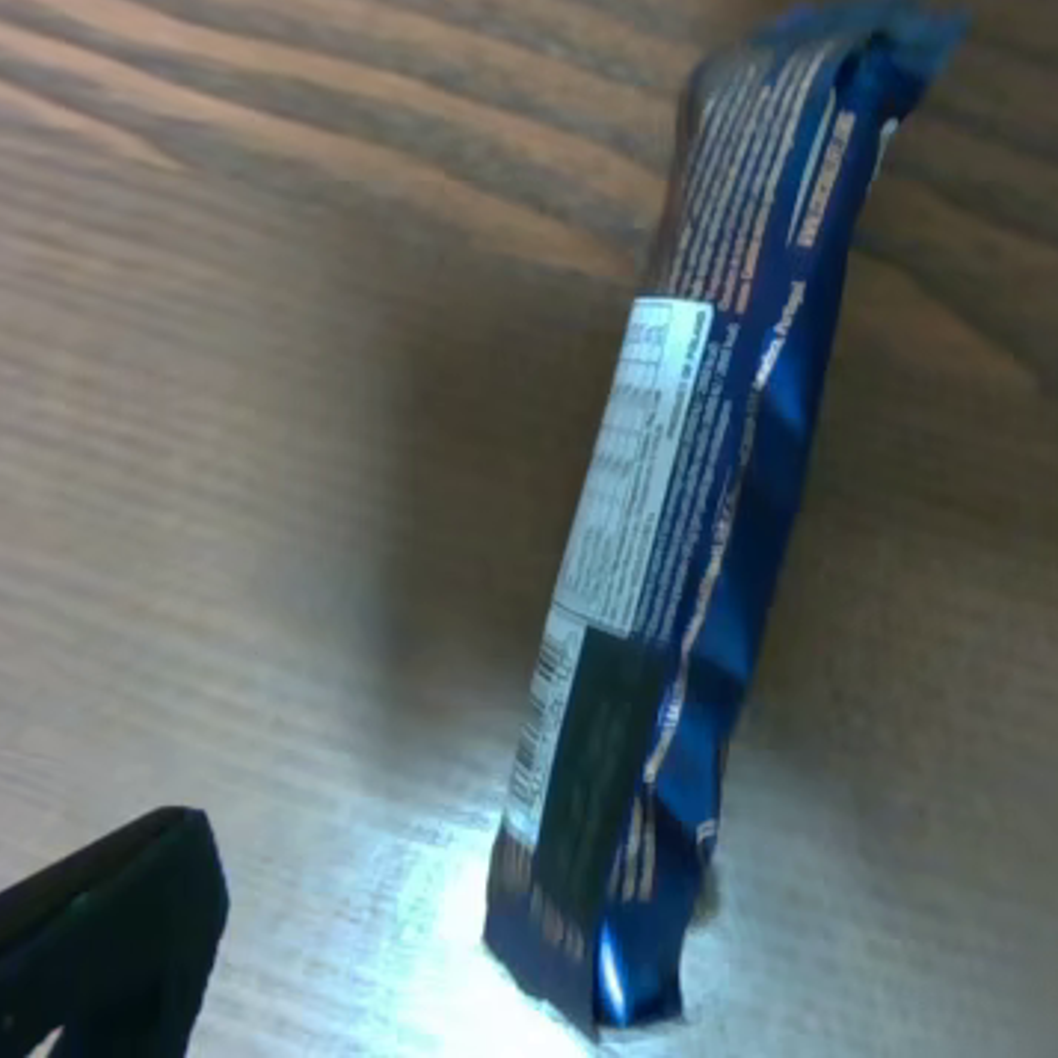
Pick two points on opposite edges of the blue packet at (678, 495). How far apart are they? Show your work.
Actual size ≈ 2.8 cm
Endpoints: (592, 471), (789, 527)
Size in pixels = √((789 - 592)² + (527 - 471)²) = 205 px
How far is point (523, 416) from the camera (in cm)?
14.9
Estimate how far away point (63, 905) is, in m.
0.072
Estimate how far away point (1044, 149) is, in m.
0.143
